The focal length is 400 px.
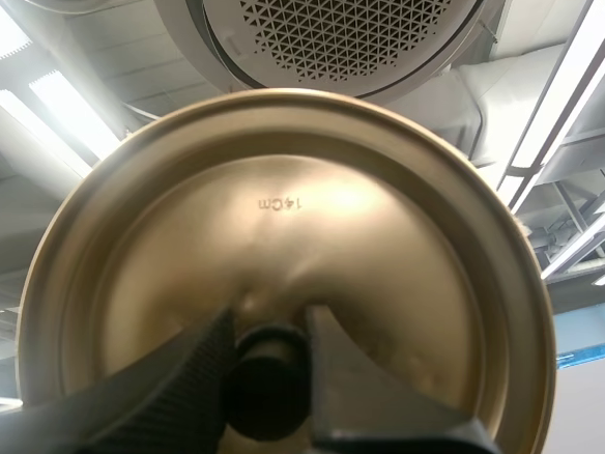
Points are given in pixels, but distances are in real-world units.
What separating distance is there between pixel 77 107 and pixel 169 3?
37.35 inches

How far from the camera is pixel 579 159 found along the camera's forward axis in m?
2.272

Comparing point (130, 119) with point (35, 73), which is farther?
point (130, 119)

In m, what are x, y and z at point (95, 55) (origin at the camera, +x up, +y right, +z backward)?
(0.833, -1.002, -1.988)

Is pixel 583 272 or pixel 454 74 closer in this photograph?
pixel 454 74

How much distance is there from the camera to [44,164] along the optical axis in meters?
2.029

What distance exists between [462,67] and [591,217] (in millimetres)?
2686

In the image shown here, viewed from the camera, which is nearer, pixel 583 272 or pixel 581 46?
pixel 581 46

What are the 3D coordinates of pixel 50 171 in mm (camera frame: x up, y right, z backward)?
(281, -1277, -2078)

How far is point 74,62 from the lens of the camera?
1747 millimetres

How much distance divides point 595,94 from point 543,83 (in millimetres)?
227

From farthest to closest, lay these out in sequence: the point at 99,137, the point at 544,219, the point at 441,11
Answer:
the point at 544,219 → the point at 99,137 → the point at 441,11

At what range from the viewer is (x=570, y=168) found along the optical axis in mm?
2352

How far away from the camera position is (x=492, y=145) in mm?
1992

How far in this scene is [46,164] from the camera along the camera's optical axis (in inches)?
79.87

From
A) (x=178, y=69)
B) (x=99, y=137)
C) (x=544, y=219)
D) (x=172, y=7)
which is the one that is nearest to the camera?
(x=172, y=7)

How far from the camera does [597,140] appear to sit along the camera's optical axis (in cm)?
213.5

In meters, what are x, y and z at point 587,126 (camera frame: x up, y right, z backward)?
(0.519, 1.477, -2.015)

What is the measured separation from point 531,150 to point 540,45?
544 mm

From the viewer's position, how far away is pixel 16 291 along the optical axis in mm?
2966

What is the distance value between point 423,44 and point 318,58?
302mm

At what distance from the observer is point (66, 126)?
1595mm

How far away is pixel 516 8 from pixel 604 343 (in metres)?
4.635
